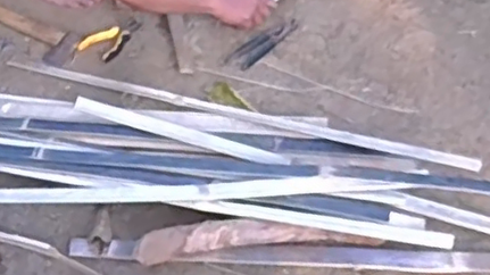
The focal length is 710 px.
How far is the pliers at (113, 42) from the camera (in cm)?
150.3
